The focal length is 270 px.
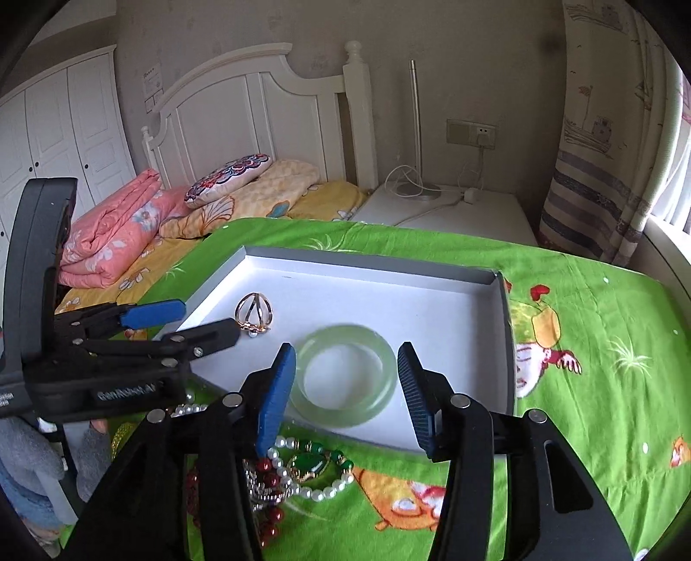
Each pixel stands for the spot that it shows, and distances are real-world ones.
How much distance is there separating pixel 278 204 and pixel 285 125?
0.400 metres

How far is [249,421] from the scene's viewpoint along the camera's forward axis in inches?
2.73

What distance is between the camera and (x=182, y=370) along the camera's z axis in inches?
3.95

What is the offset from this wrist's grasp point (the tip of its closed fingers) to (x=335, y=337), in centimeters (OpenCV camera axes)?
(-1.1, 0.5, 8.3)

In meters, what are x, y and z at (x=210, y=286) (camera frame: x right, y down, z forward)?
(-0.150, 0.001, 0.262)

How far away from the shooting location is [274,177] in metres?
0.871

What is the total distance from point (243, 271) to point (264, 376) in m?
0.240

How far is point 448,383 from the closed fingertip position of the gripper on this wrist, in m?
0.056

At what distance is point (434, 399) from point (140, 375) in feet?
0.375

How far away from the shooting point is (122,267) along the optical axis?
0.722 m

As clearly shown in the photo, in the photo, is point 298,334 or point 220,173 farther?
point 220,173

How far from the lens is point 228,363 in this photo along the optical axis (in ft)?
0.683

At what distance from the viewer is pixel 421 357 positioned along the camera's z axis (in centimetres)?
19.5

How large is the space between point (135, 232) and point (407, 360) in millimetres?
1108

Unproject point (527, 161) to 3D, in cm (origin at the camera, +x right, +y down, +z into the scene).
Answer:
(62.5, -43.3, 69.5)

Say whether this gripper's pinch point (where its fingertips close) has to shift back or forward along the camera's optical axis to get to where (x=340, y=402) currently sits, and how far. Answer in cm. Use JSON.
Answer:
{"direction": "forward", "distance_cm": 4.3}

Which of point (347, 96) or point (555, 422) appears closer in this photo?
point (555, 422)

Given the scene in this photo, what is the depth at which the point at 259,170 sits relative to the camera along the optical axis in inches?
34.22

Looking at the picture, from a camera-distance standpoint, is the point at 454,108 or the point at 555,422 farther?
the point at 454,108

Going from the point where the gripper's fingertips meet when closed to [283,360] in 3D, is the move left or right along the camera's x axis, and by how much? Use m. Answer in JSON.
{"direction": "left", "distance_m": 0.027}

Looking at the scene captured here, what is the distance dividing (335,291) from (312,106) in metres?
0.888

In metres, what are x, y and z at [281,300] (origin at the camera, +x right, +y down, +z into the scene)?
(-0.067, 0.016, 0.263)

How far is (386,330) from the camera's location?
0.724 ft

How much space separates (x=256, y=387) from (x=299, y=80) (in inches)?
41.92

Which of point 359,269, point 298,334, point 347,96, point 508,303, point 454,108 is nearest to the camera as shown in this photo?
point 508,303

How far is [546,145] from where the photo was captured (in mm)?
625

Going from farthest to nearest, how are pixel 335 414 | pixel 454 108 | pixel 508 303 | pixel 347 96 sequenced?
pixel 347 96, pixel 454 108, pixel 508 303, pixel 335 414
